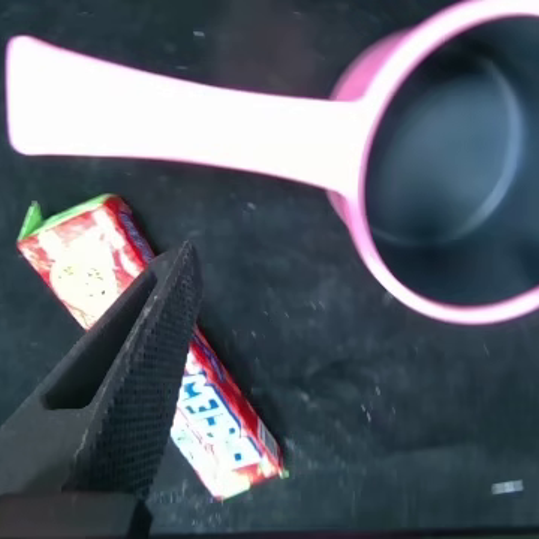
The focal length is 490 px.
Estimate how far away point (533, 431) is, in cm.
25.1
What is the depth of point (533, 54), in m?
0.151
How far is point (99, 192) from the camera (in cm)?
15.6
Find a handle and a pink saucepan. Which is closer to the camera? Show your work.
Handle: pixel (90, 107), depth ≈ 9.4 cm
Pink saucepan: pixel (470, 148), depth ≈ 18.4 cm
Depths: 9.4 < 18.4
Answer: handle
